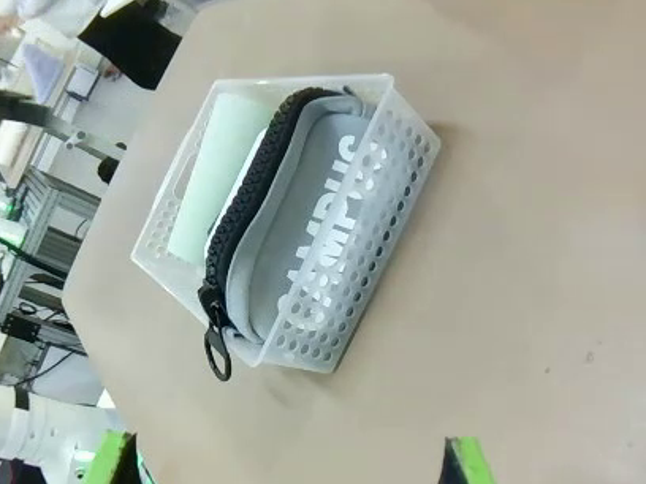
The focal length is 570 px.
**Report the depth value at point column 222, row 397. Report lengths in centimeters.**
49.6 centimeters

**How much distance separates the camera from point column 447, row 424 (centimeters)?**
32.5 centimeters

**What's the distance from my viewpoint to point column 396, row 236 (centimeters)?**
40.9 centimeters

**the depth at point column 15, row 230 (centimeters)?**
195.6 centimeters

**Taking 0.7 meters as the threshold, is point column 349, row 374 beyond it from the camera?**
no

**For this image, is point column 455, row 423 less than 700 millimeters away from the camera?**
yes

